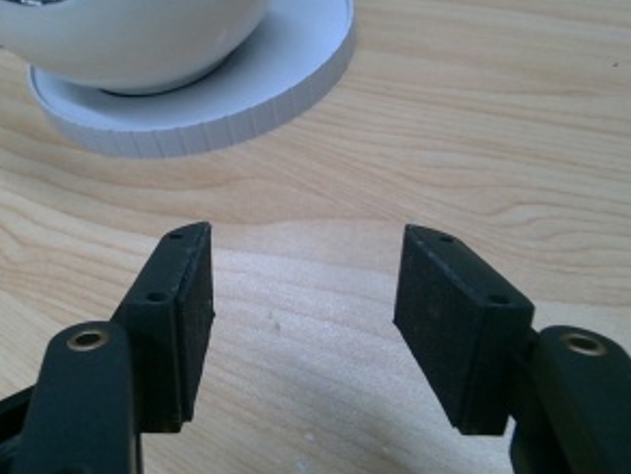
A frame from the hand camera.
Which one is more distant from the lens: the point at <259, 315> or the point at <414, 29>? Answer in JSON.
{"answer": "point at <414, 29>"}
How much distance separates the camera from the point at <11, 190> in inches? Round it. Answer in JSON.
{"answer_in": 8}
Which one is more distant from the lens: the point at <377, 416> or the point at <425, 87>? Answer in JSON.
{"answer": "point at <425, 87>"}
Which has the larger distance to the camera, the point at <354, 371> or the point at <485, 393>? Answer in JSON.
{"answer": "point at <354, 371>"}
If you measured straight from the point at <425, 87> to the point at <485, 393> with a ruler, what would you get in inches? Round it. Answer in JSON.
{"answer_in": 7}
